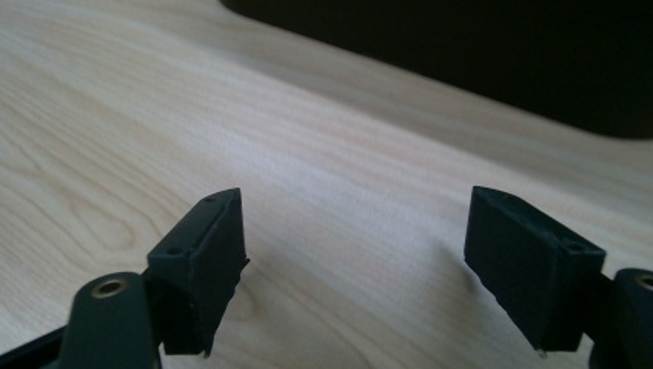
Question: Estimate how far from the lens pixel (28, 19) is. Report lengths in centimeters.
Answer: Around 18.3 centimetres.

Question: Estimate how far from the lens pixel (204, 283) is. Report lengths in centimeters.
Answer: Around 6.7 centimetres.

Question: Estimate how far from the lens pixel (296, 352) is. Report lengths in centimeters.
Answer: Around 9.7 centimetres.

